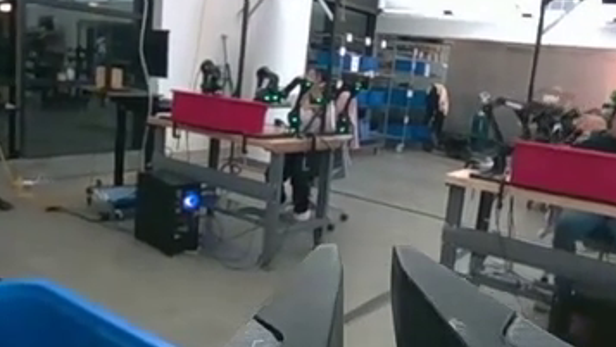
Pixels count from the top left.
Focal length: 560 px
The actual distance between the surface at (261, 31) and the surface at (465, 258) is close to 2.66 m.
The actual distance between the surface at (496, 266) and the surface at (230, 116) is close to 1.90 m.
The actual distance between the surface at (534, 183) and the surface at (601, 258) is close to 0.53 m.
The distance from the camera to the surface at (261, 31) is 4.87 m.
